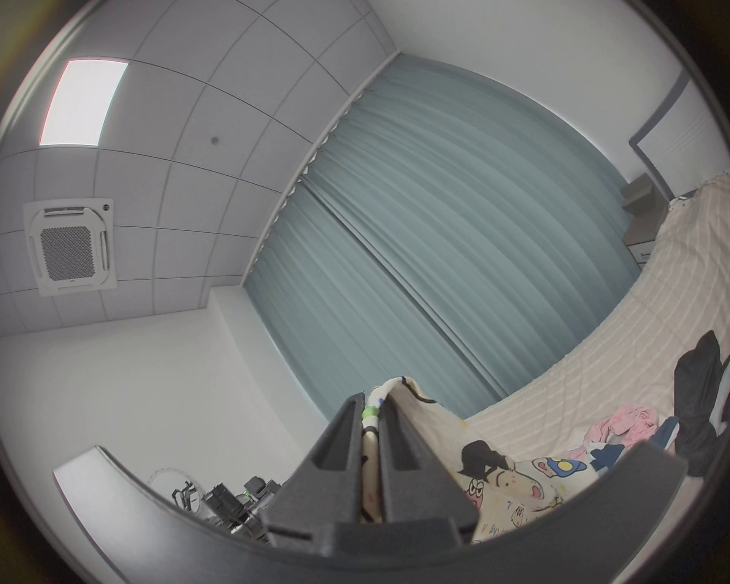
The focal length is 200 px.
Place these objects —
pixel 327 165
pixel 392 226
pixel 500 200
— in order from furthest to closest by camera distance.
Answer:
pixel 327 165, pixel 392 226, pixel 500 200

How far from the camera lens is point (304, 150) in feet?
5.30

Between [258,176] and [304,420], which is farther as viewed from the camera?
[304,420]

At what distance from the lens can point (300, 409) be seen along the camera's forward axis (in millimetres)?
1782

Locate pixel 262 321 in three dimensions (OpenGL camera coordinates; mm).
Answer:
(-1290, -363, -2260)

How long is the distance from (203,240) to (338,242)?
4.595 ft

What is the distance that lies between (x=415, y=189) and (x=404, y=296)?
2.529 ft

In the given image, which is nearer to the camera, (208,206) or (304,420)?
(208,206)

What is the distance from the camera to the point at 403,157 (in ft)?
4.20

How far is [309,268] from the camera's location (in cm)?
180.1

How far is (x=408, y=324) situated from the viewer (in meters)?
1.39

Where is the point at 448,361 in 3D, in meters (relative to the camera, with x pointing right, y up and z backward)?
(0.577, -0.488, -1.270)

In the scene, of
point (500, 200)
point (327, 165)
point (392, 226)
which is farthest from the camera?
point (327, 165)

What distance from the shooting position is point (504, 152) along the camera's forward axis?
37.18 inches

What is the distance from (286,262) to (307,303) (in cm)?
50.4

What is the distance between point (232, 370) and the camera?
1.90 metres

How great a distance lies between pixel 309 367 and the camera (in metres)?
1.92

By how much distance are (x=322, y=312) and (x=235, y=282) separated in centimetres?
148.7

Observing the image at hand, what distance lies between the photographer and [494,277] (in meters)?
1.09

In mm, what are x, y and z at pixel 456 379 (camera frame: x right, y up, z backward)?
(638, -617, -1247)

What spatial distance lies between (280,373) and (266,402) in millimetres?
361

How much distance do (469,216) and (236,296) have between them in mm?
2630

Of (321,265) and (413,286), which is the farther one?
(321,265)
